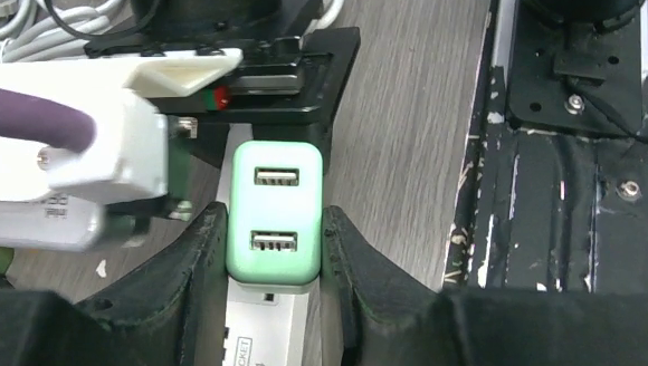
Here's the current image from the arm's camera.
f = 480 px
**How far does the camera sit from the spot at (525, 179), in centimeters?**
That's 28.2 cm.

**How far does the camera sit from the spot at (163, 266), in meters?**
Roughly 0.093 m from the viewpoint.

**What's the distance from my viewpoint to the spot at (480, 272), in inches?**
Somewhere near 10.4 in.

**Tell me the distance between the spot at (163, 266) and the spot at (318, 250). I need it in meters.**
Approximately 0.047 m.

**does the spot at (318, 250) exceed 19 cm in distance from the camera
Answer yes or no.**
no

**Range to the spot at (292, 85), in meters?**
Depth: 0.147 m.

